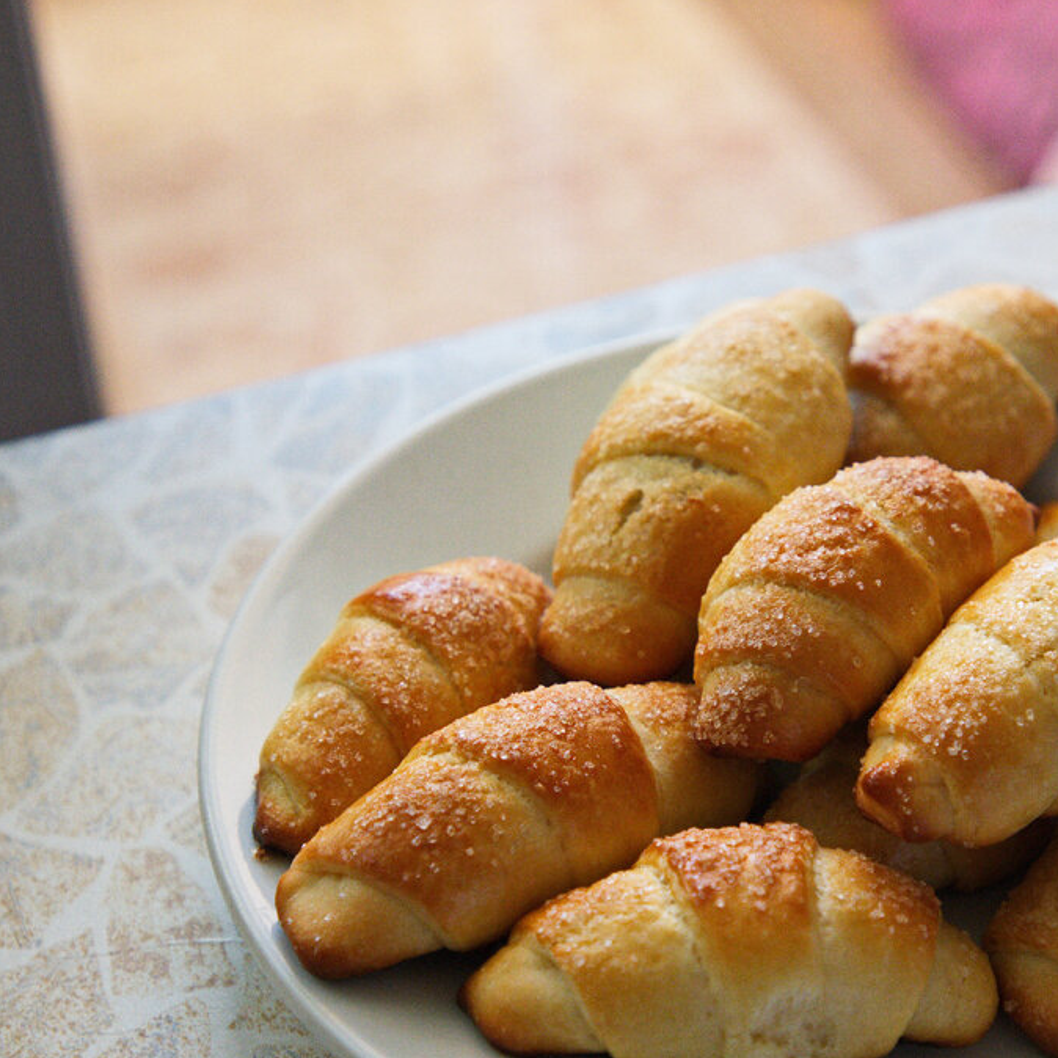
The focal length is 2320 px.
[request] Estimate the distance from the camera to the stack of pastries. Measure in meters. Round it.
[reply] Around 0.49 metres
